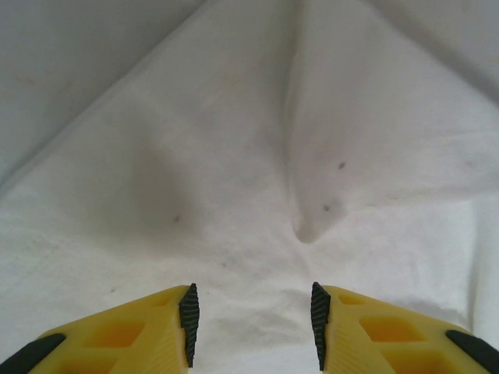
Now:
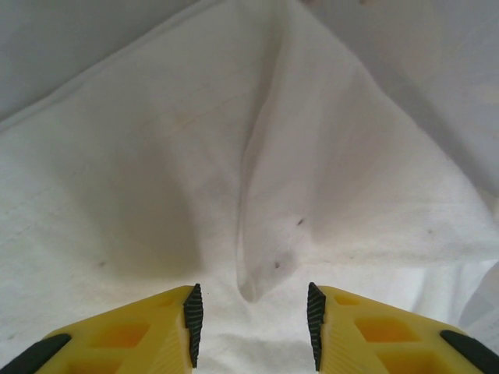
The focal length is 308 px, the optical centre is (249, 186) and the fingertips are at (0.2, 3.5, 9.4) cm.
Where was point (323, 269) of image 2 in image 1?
[369, 213]
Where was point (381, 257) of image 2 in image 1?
[425, 194]
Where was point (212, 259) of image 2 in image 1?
[267, 209]
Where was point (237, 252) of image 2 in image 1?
[289, 200]
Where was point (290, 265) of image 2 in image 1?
[337, 210]
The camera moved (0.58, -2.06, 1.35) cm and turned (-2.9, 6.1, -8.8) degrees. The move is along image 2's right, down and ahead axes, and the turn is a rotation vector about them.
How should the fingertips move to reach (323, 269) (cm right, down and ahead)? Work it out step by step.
In image 1: (369, 213)
Lens distortion: small
Without the rotation = (369, 213) rotated by (2.9, -6.1, 8.8) degrees = (328, 212)
Shift in y = 212 - 269 = -57 px
Pixels from centre = 212 - 186 = 26 px
Depth = (focal length · move down - pixels from centre · move ahead) / shift = (308 · (-2.06) - 26 · 1.35) / (-57) = (-634.48 - 35.1) / (-57) = -669.58 / (-57) = 11.7 cm
Right of the camera = (x - centre x) · depth / focal length = (323 - 249) · 11.7 / 308 = 2.8 cm
Down from the camera = (y - centre y) · depth / focal length = (269 - 186) · 11.7 / 308 = 3.2 cm
Offset = (right, down, depth) - fingertips = (2.8, 3.2, 11.7) - (0.2, 3.5, 9.4) = (2.6, -0.3, 2.3) cm
If I closed now, would that point be between the fingertips? no
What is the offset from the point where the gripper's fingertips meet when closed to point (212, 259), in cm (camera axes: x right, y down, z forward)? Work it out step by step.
In image 1: (267, 209)
Lens distortion: small
Without the rotation = (267, 209) rotated by (2.9, -6.1, 8.8) degrees = (232, 193)
Shift in y = 193 - 259 = -66 px
Pixels from centre = 193 - 186 = 7 px
Depth = (focal length · move down - pixels from centre · move ahead) / shift = (308 · (-2.06) - 7 · 1.35) / (-66) = (-634.48 - 9.45) / (-66) = -643.93 / (-66) = 9.8 cm
Right of the camera = (x - centre x) · depth / focal length = (212 - 249) · 9.8 / 308 = -1.2 cm
Down from the camera = (y - centre y) · depth / focal length = (259 - 186) · 9.8 / 308 = 2.3 cm
Offset = (right, down, depth) - fingertips = (-1.2, 2.3, 9.8) - (0.2, 3.5, 9.4) = (-1.4, -1.2, 0.4) cm
If I closed now, would that point be between the fingertips? maybe
